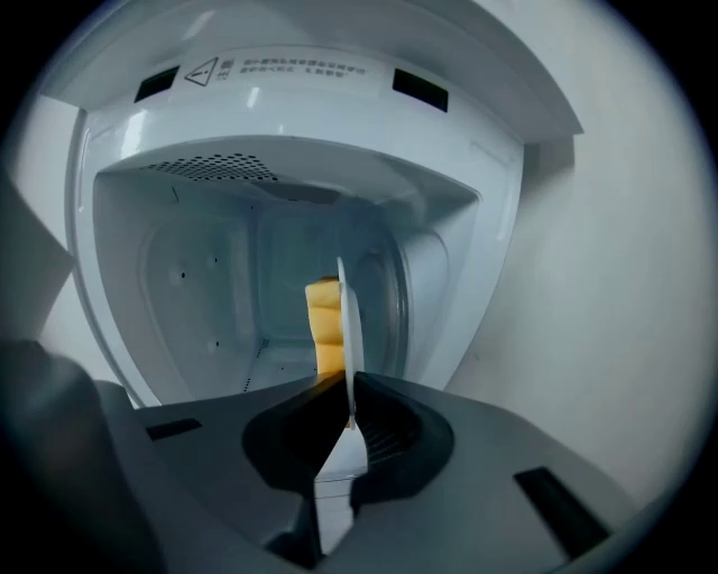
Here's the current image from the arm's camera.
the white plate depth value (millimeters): 103
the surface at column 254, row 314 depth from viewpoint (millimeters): 286
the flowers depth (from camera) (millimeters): can't see any flowers
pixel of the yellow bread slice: column 324, row 326
